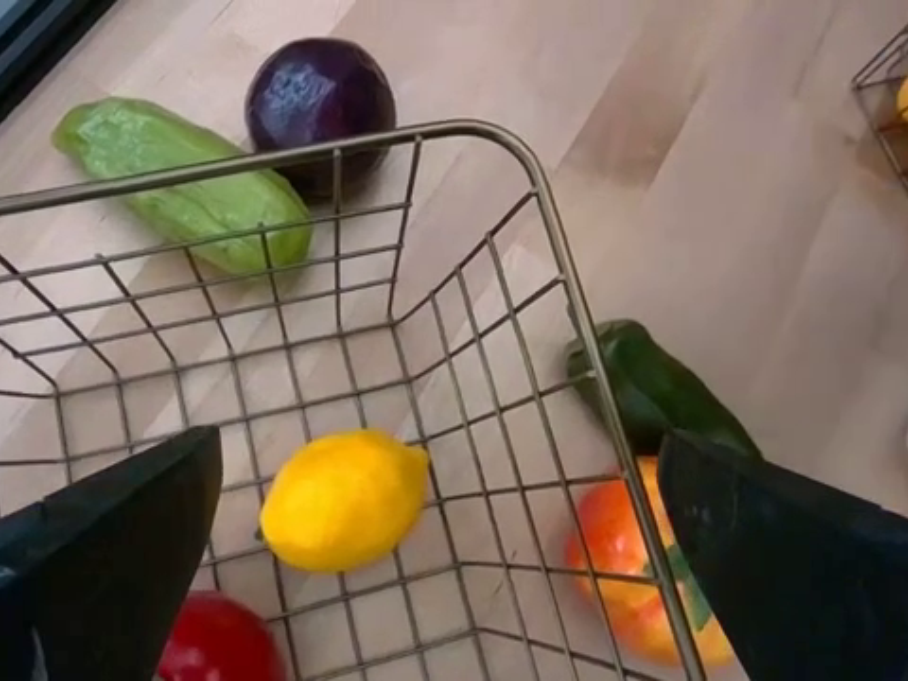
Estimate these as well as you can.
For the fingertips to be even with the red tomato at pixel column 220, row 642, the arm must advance 7 cm.
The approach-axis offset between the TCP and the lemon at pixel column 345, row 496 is 10 cm.
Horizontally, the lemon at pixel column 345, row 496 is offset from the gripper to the left.
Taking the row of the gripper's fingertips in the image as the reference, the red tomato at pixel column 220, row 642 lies below it.
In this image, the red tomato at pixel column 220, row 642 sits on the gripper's left.
